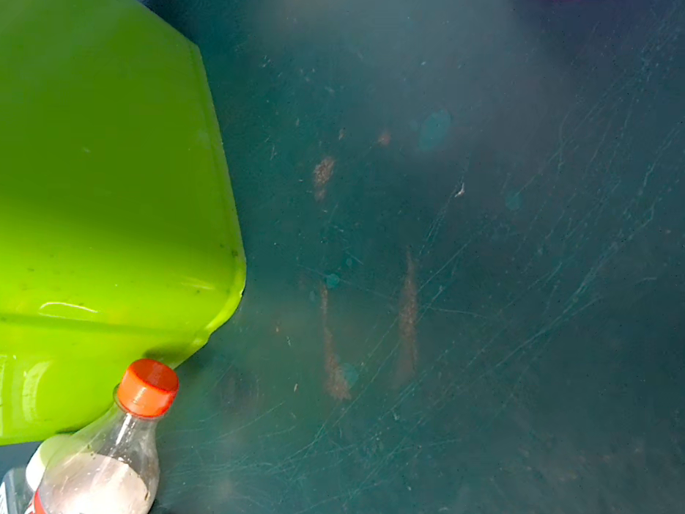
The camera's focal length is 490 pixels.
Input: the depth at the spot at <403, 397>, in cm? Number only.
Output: 21.5
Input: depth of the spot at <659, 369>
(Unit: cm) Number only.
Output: 15.8
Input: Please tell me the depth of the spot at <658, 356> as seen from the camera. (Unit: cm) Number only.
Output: 15.9
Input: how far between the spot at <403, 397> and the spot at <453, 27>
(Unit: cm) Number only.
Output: 16.5
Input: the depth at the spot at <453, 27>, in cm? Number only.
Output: 23.9
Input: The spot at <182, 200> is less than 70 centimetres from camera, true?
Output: yes
